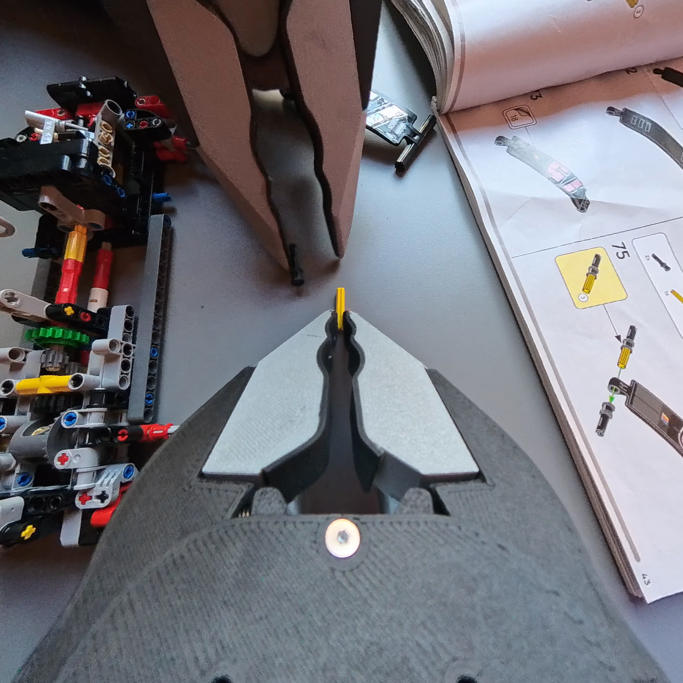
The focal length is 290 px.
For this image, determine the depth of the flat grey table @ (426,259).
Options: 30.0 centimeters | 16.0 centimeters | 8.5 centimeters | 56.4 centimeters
16.0 centimeters
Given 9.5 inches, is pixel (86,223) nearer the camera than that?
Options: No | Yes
Yes
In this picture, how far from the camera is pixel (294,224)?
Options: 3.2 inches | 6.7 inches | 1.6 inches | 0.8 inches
6.7 inches
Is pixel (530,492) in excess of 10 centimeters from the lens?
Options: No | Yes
No
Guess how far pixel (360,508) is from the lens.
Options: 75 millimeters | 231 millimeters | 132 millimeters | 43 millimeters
132 millimeters
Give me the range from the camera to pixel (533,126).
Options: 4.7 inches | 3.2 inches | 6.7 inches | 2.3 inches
6.7 inches
